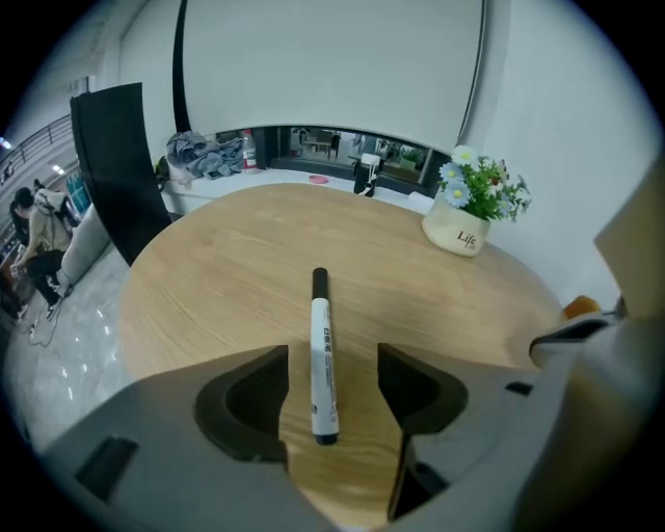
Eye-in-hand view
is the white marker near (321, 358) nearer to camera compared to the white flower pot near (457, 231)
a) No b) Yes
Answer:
b
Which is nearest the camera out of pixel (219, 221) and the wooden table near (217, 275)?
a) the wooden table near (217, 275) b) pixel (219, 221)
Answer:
a
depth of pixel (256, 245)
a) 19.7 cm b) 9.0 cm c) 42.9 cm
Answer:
a
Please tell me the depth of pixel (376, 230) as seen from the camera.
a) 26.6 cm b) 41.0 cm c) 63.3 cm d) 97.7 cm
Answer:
a
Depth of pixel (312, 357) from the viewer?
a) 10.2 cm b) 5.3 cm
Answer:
a
